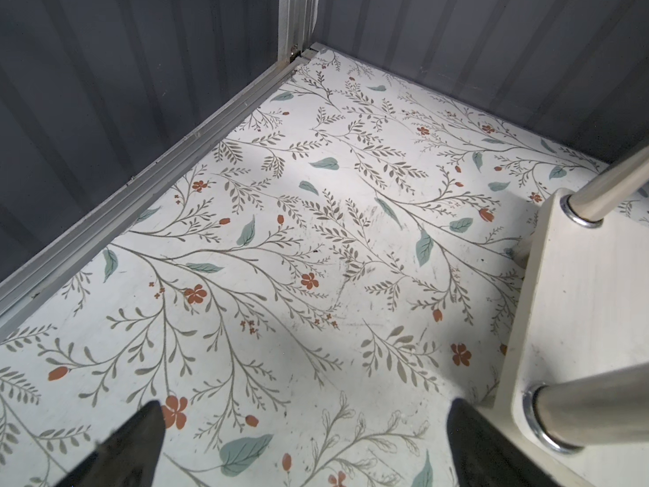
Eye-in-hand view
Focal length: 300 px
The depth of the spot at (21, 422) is 166 millimetres.
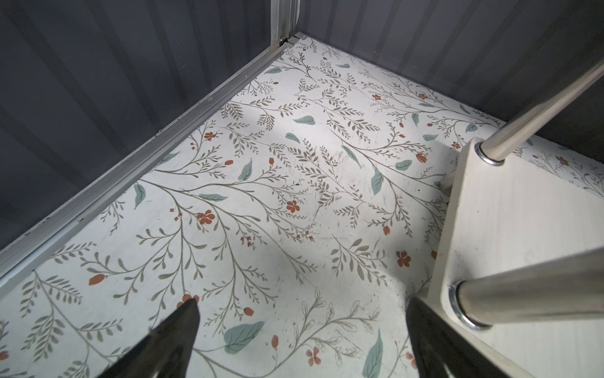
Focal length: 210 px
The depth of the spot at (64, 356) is 151 millimetres.
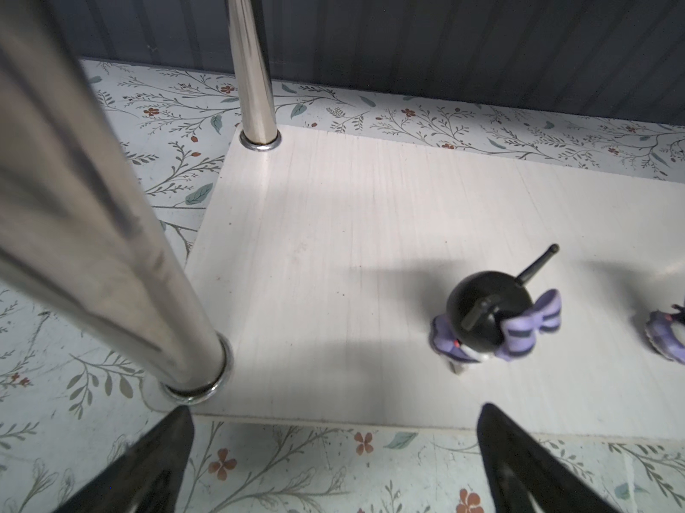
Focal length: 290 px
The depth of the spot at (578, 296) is 183 millimetres.
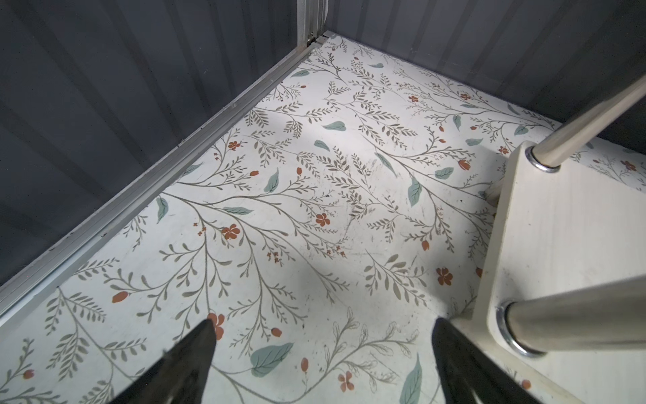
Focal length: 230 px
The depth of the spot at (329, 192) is 251 millimetres.
